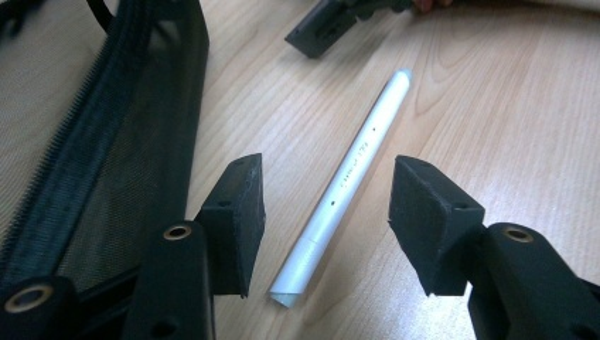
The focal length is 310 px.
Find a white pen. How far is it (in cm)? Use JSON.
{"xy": [354, 169], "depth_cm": 15.2}
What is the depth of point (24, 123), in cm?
18.8
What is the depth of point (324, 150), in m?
0.169
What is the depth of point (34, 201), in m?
0.077
